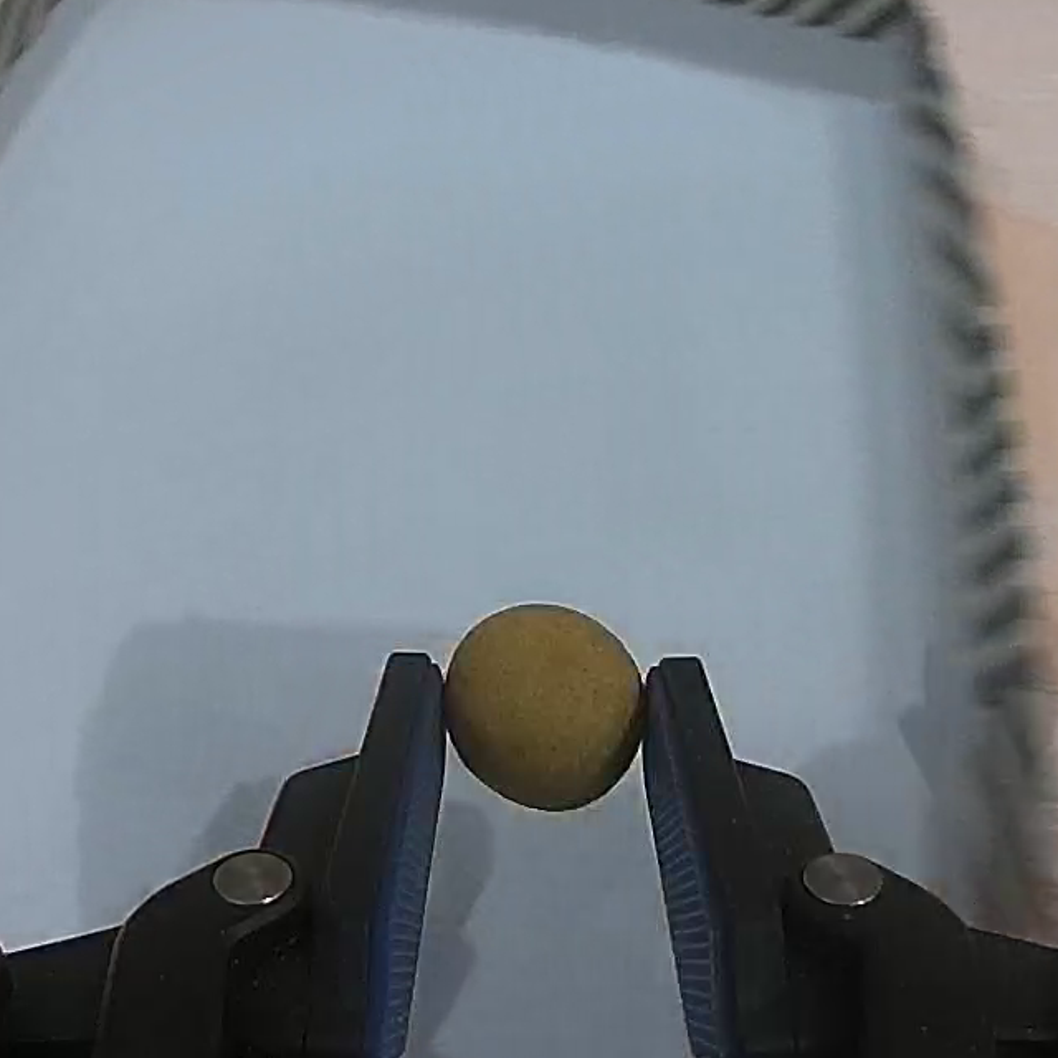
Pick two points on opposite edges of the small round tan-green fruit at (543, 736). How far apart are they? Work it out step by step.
Physical size ≈ 2.5 cm
Edge pixels: (543, 604), (543, 810)
Size in the image = 810 - 604 = 206 px
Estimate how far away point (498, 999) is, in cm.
14.8
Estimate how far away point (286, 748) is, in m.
0.164
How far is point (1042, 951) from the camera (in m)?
0.070
